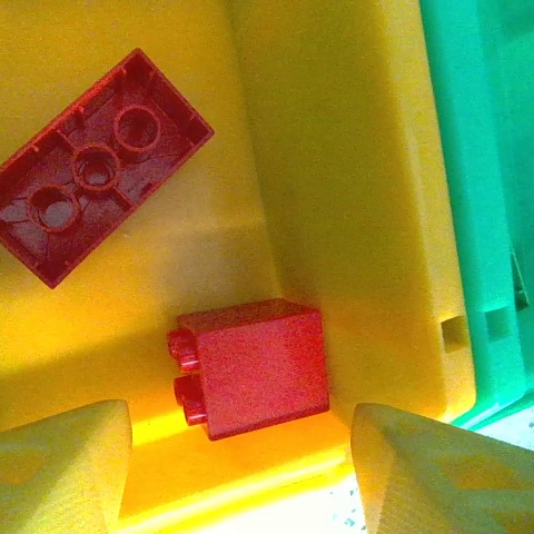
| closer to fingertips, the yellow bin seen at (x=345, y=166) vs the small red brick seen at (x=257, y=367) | The small red brick |
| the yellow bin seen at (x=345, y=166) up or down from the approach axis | Up |
